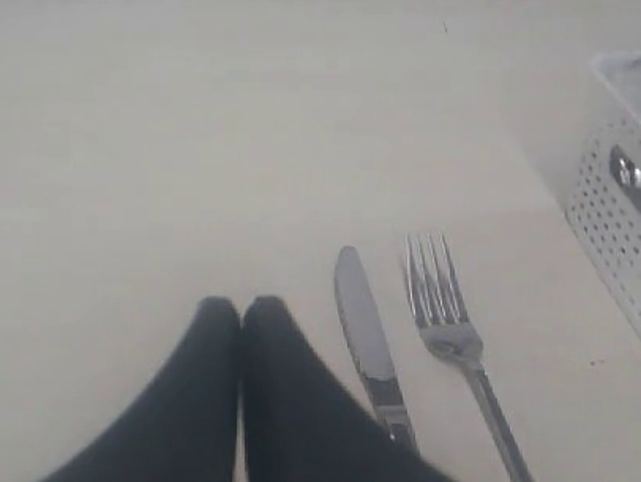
Query: Depth to the surface at [629, 293], please. Measure in inches. Format: JSON
Result: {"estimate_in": 15.3}
Query: Say the depth of the surface at [412, 182]. Measure in inches. Format: JSON
Result: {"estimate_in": 18.1}
Query: Guess how far the surface at [447, 304] is from the lens. Measure in inches. Format: JSON
Result: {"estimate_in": 15.1}
Query: What's the range from the camera to the surface at [450, 218] (inches)? Format: JSON
Result: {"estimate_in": 17.2}
Query: Find the distance between the surface at [212, 334] and the camera. Measure in inches. Format: JSON
Result: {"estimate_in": 4.1}
Query: In this image, which is closer: the surface at [48, 155] or the surface at [280, 64]? Format: JSON
Result: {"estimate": "surface at [48, 155]"}
